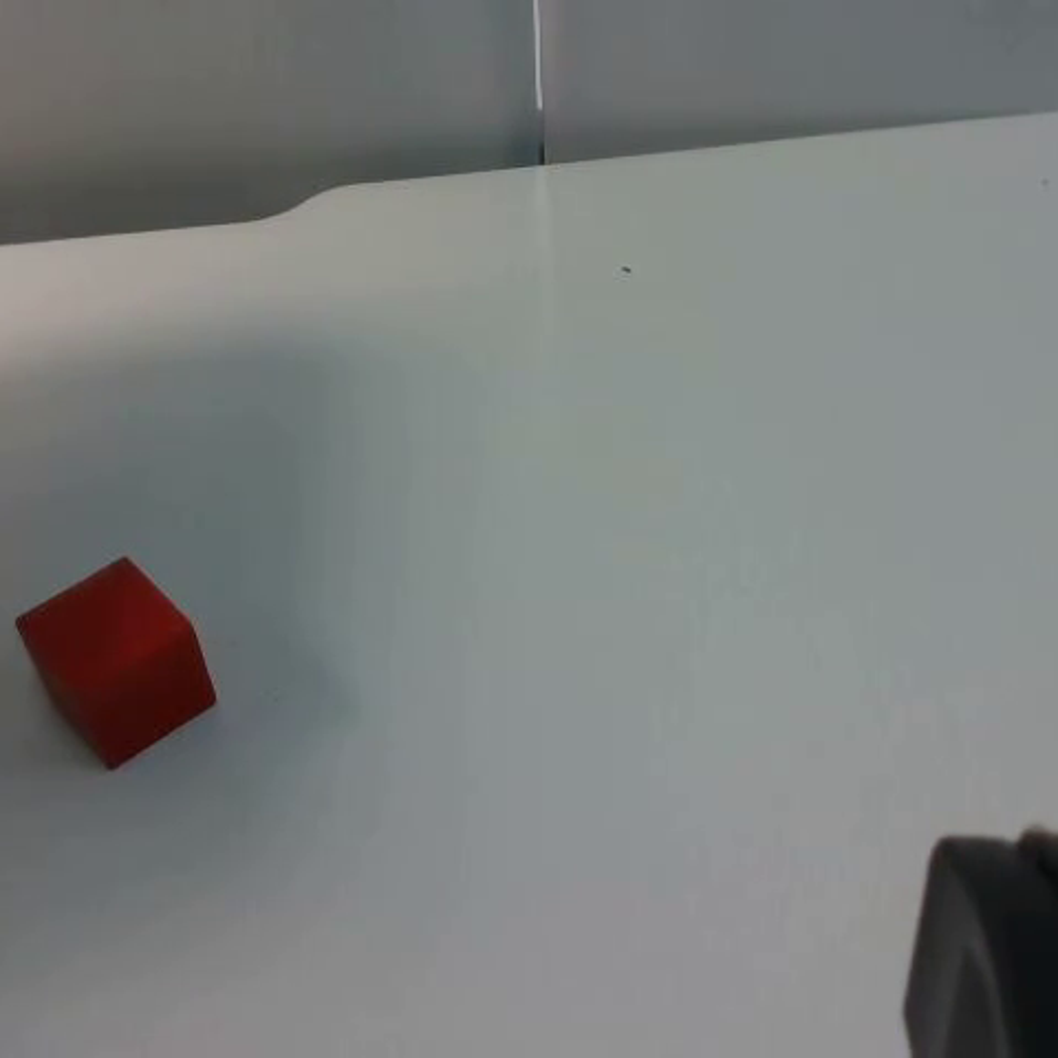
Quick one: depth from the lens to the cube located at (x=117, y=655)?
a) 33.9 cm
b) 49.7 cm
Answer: b)
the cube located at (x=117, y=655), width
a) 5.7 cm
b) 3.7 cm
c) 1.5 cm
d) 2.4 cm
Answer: a)
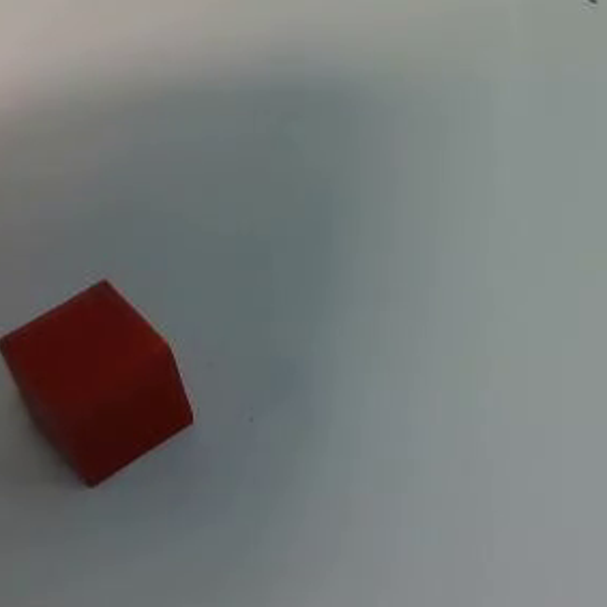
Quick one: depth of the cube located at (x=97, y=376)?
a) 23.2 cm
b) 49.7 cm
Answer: b)
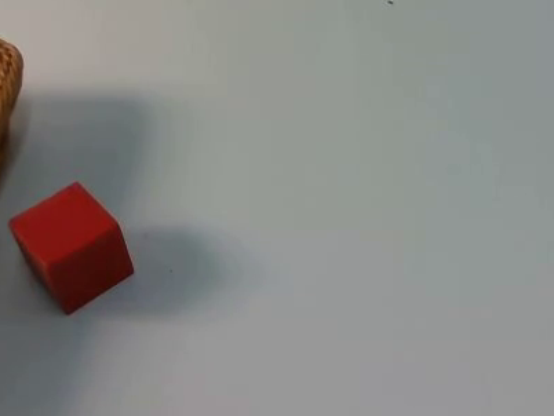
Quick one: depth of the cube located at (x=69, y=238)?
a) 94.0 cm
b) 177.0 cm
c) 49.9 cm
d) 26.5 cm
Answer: c)
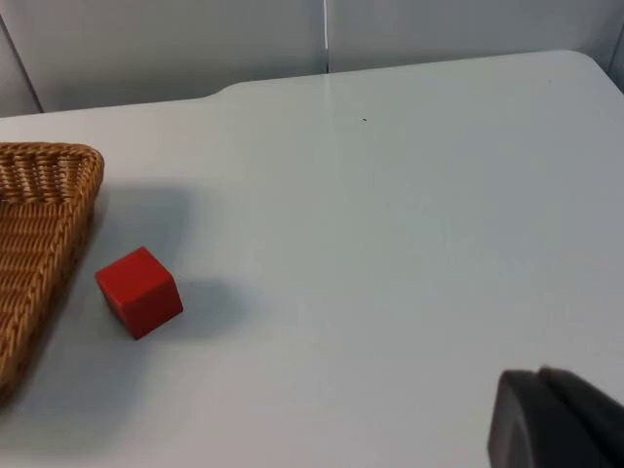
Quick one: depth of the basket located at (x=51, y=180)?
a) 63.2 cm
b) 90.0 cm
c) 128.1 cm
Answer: a)
